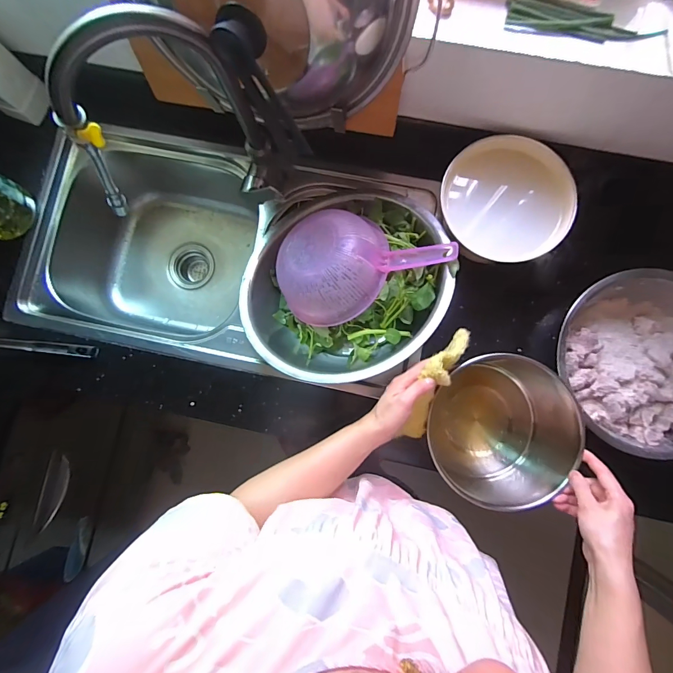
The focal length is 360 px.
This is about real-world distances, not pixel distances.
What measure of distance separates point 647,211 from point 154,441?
1.498m

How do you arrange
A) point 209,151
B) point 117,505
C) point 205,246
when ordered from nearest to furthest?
point 209,151, point 205,246, point 117,505

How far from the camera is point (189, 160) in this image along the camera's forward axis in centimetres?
71.0

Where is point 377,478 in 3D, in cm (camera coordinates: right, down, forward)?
(6.2, 21.1, 54.3)

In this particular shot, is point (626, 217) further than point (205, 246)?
No

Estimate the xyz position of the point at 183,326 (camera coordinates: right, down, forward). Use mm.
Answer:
(-367, -25, 877)

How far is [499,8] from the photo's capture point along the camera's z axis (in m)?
0.460

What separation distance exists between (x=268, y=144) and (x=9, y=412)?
2.608 feet

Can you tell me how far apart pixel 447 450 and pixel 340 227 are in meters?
0.422

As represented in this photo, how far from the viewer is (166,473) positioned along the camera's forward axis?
1.357 m

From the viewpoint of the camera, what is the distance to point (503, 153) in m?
0.594

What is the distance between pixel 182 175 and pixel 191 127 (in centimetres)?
23.3

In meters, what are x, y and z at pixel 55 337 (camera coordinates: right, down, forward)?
(-0.527, 0.002, 0.684)

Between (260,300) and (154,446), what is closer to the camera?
(260,300)

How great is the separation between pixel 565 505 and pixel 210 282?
829 mm

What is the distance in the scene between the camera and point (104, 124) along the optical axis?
0.596 metres

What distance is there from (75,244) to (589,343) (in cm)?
101.1

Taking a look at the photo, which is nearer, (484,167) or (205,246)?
(484,167)

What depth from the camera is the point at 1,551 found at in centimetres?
79.7

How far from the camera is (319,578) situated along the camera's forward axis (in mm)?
281

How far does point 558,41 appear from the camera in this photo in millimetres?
455

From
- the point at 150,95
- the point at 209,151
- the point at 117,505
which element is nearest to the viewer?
the point at 150,95

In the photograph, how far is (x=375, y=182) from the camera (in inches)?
27.37
